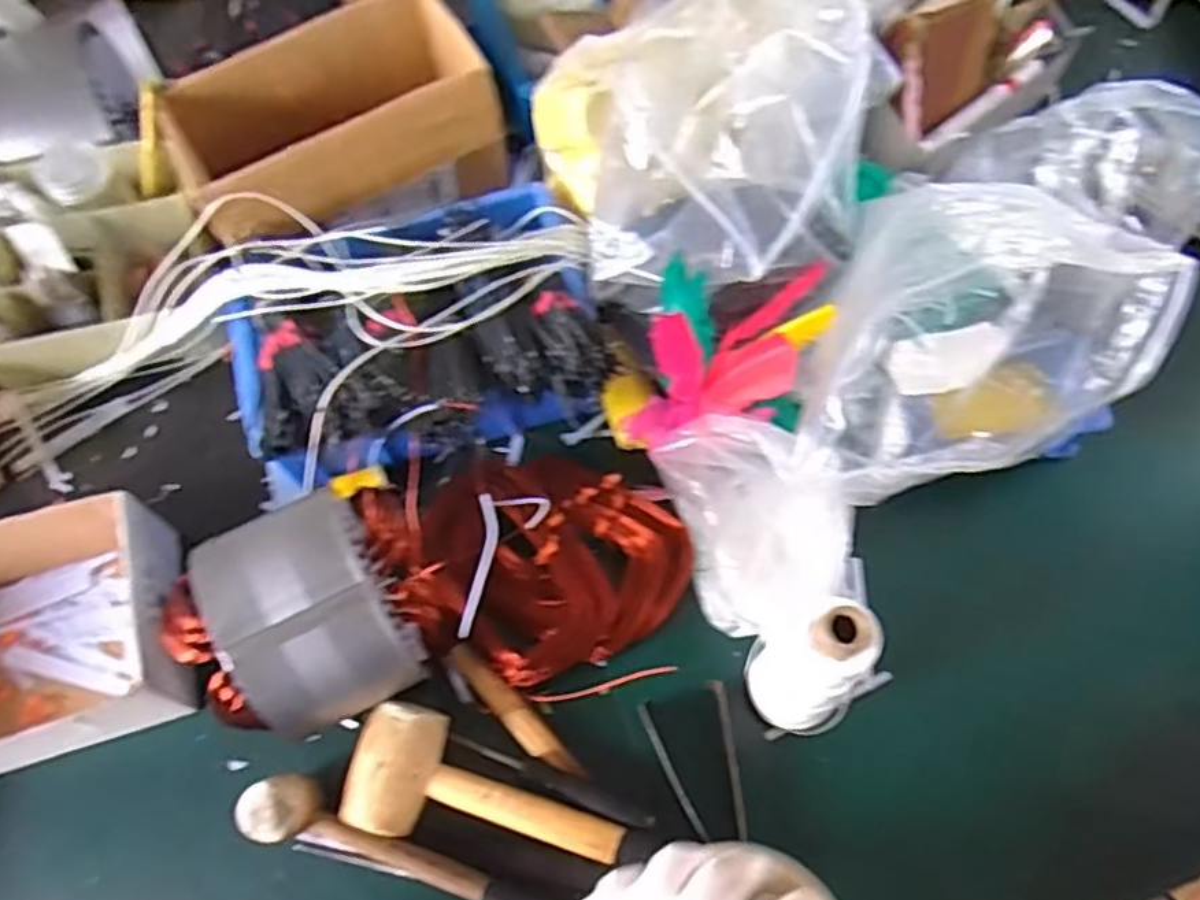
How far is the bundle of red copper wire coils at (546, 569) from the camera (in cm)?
66.6
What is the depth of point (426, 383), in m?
0.643
